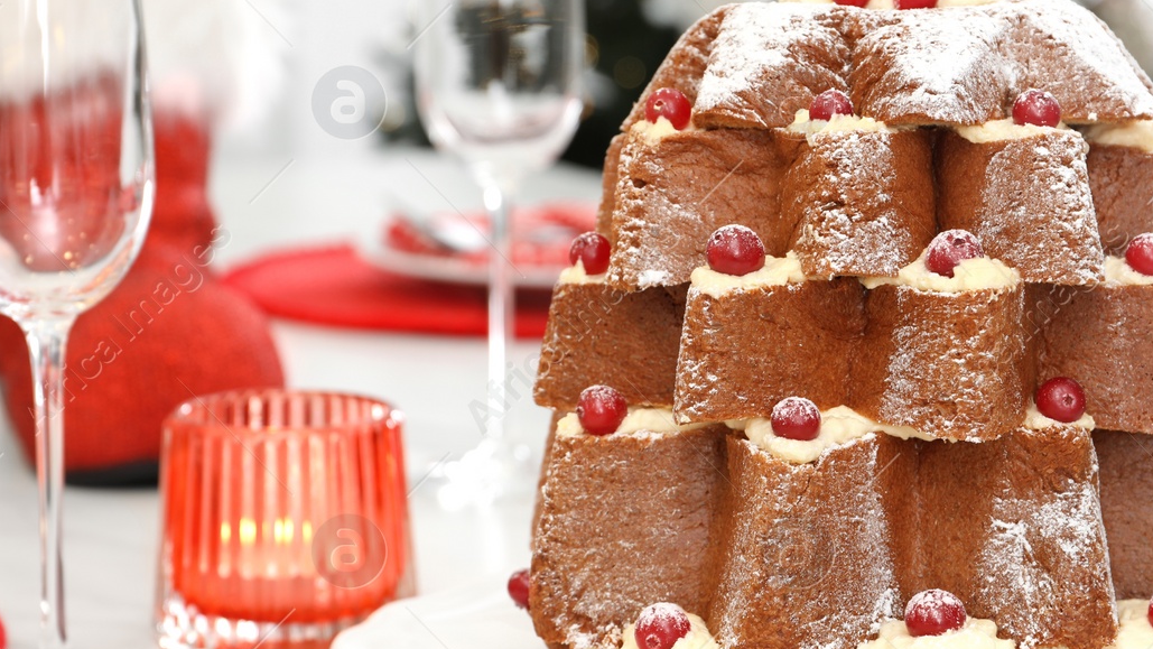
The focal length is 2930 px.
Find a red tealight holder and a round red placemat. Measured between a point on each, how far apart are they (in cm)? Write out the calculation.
Red tealight holder: pixel (278, 522), depth ≈ 83.7 cm
Round red placemat: pixel (370, 295), depth ≈ 137.5 cm
Offset across the image ≈ 7.2 cm
Depth offset = 137.5 − 83.7 = 53.8 cm
Total distance = √(offset across the image² + depth offset²) = √(7.2² + 53.8²) = 54.3 cm
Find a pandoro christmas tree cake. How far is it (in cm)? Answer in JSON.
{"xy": [901, 408], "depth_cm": 68.2}
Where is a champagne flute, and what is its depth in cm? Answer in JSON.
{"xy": [42, 198], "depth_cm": 74.9}
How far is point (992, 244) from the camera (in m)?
0.685
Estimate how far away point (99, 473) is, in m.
1.020
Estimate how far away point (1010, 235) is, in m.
0.684
